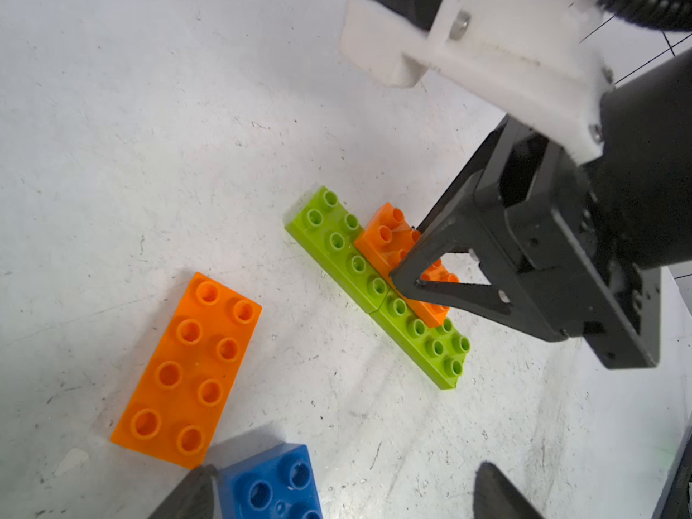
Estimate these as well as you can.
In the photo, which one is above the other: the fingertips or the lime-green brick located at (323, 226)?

the lime-green brick located at (323, 226)

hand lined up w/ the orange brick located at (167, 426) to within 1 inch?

nope

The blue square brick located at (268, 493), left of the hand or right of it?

left

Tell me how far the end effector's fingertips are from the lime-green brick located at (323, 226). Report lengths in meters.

~0.120 meters

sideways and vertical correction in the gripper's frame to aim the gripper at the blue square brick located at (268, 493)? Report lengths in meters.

left: 0.019 meters / down: 0.037 meters

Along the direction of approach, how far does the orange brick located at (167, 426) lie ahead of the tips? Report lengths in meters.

~0.031 meters

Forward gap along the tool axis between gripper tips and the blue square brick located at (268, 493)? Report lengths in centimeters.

~2.1 centimeters

